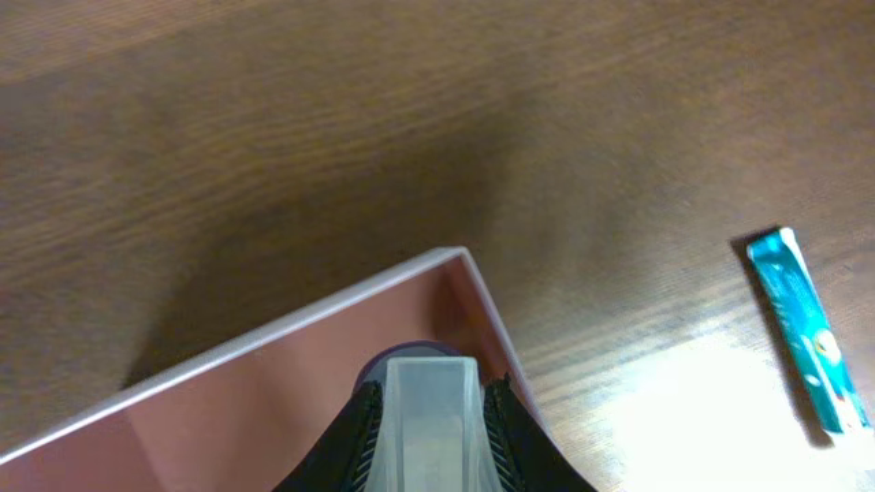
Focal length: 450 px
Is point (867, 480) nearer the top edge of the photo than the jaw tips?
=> no
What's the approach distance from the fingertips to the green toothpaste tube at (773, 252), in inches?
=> 6.7 inches
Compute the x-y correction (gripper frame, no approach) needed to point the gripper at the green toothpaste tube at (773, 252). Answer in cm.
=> 20.5 centimeters right, 4.9 centimeters down
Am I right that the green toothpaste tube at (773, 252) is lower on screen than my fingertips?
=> no
